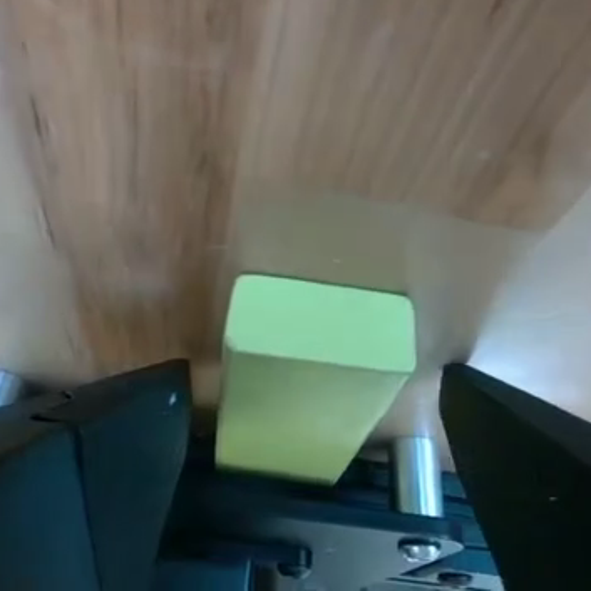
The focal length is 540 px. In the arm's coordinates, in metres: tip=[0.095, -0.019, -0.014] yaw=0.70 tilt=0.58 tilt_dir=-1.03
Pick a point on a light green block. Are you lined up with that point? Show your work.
Light green block: pixel (317, 377)
Going straight down, the gripper lands at: (318, 390)
Offset right in the image ≈ -0.001 m
Offset up in the image ≈ 0.019 m
Image right, in the arm's axes = (cos(yaw), sin(yaw)) = (cos(0.70), sin(0.70)) = (0.765, 0.644)
Image up, in the arm's axes = (-sin(yaw), cos(yaw)) = (-0.644, 0.765)
Move = offset right × image right + offset up × image up = -0.001 × (0.765, 0.644) + 0.019 × (-0.644, 0.765) = (-0.013, 0.014) m
New position = tip + move = (0.095, -0.019) + (-0.013, 0.014) = (0.082, -0.005) m
Length of the move = √((-0.013)² + 0.014²) = 0.019 m
Lined up (within 0.02 m)? 0.019 < 0.02, so yes
